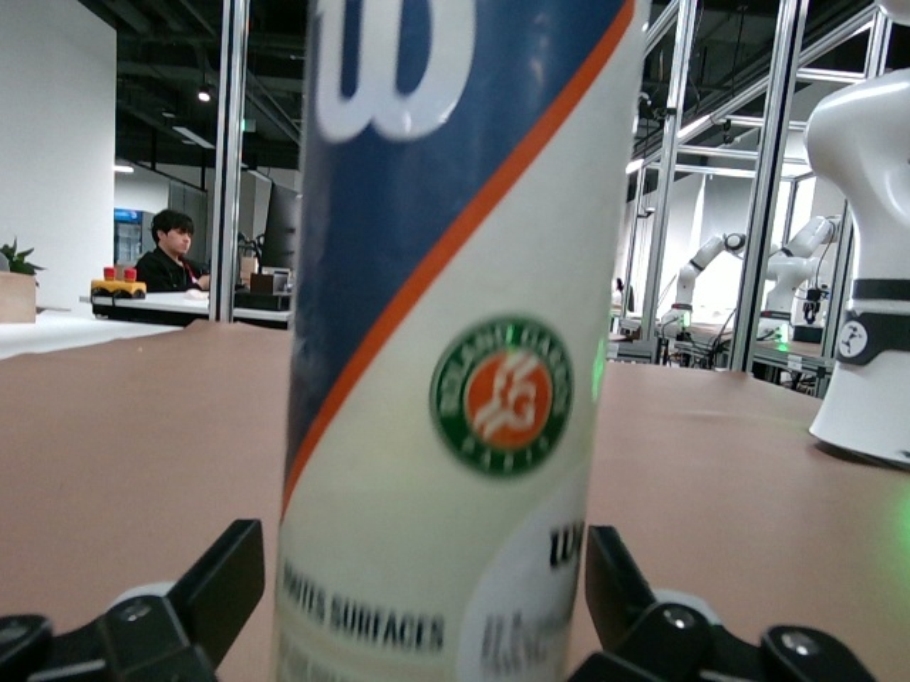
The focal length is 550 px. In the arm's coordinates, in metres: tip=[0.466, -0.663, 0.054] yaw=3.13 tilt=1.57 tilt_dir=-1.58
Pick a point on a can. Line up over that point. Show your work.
Can: pixel (469, 121)
Going straight down, the gripper lands: below the image
Error right in the image ≈ 0.005 m
Error up in the image ≈ -0.065 m (measured in the arm's xy plane; from this camera angle, the point appears above the landing spot)
Image right, in the arm's axes = (cos(yaw), sin(yaw)) = (cos(3.13), sin(3.13)) = (-1.000, 0.012)
Image up, in the arm's axes = (-sin(yaw), cos(yaw)) = (-0.012, -1.000)
Move = error right × image right + error up × image up = 0.005 × (-1.000, 0.012) + (-0.065) × (-0.012, -1.000) = (-0.004, 0.065) m
Target = tip + move = (0.466, -0.663) + (-0.004, 0.065) = (0.462, -0.598) m
Distance to move = √((-0.004)² + 0.065²) = 0.065 m
Lined up before moving (within 0.02 m)? 0.065 ≥ 0.02, so no
